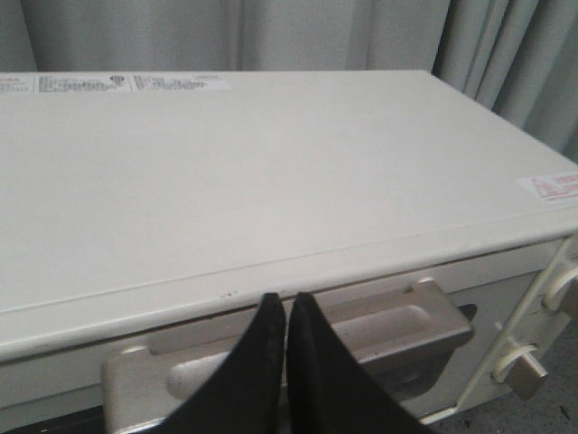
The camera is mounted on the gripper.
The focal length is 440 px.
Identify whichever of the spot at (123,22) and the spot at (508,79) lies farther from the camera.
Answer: spot at (508,79)
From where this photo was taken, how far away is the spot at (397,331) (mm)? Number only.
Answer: 160
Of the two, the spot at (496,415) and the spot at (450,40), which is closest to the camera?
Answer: spot at (496,415)
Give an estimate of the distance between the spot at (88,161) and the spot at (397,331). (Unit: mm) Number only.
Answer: 145
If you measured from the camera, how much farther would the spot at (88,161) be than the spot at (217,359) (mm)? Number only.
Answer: 57
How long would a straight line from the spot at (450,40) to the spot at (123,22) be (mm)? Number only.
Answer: 337
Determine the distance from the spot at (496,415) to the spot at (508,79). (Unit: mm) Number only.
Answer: 440
